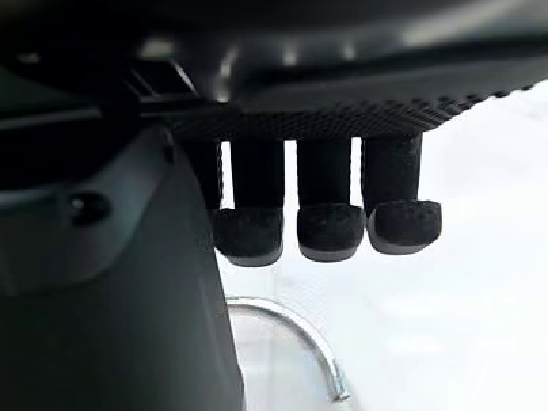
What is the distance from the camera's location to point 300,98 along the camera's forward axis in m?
0.06

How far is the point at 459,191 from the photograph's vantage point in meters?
0.51

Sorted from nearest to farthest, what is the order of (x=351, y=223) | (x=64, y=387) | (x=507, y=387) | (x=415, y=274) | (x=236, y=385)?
(x=64, y=387) → (x=236, y=385) → (x=351, y=223) → (x=507, y=387) → (x=415, y=274)

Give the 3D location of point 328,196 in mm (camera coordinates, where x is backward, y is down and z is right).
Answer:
(-129, -3, 17)

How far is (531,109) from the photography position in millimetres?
559

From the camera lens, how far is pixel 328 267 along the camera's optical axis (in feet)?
1.65

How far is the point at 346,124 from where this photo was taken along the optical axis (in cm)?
9.0

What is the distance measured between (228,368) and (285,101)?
4.7 centimetres

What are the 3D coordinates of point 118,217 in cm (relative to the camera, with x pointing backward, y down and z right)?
(-4.9, 0.2, -1.8)

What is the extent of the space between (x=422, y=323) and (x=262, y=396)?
19.5 cm

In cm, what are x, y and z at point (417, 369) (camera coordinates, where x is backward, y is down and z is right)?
(-40.3, 17.1, 15.0)

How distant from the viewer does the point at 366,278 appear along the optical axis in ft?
1.57

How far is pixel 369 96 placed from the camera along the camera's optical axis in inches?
2.53

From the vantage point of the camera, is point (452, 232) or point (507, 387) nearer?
point (507, 387)

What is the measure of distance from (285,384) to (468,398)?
0.618 feet

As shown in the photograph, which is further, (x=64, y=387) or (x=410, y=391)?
(x=410, y=391)

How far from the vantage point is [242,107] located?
2.57 inches

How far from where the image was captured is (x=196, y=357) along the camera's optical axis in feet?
0.19

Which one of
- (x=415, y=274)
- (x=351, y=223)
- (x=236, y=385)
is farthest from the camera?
(x=415, y=274)

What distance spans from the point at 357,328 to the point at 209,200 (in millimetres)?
368

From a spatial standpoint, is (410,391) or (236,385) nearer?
(236,385)

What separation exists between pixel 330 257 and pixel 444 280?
0.37 metres

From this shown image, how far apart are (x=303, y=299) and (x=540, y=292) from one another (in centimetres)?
25.9
